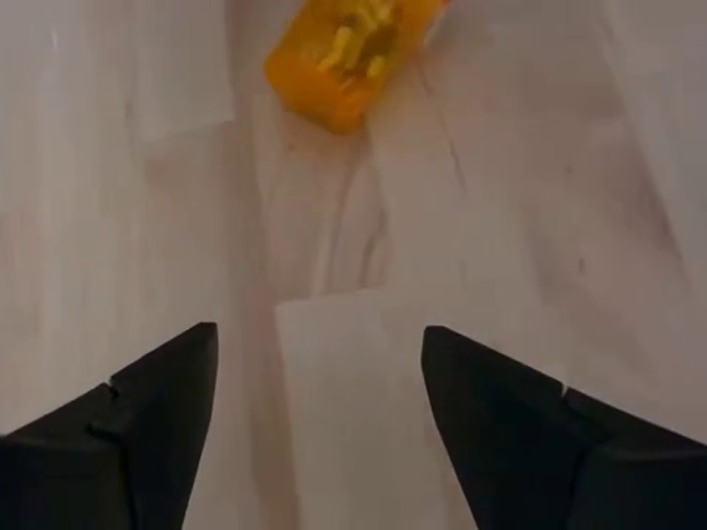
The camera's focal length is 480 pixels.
the bottle at (352, 39) left/right of gripper	right
approach-axis distance from the fingertips to the bottle at (352, 39)	10.0 cm
